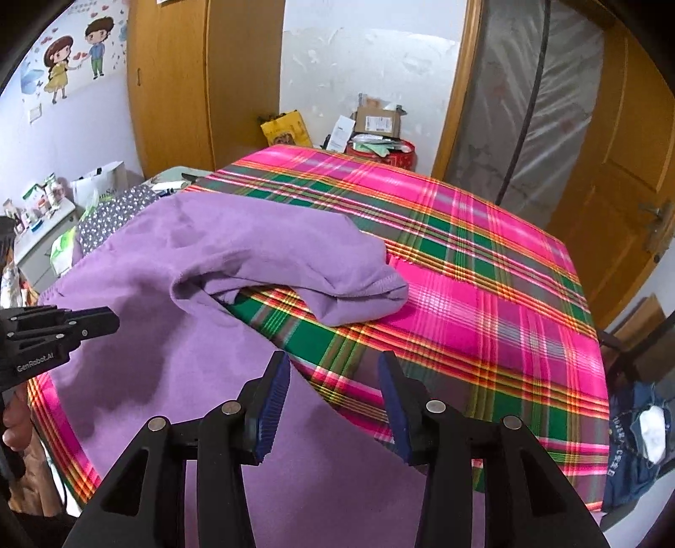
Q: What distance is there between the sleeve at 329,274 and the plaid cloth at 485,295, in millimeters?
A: 208
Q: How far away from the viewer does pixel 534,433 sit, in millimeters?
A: 169
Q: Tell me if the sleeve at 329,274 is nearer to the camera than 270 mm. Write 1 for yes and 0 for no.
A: 1
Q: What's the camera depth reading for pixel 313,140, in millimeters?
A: 1342
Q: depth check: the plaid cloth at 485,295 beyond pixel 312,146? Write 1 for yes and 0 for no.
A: 0
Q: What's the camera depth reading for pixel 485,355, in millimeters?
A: 229
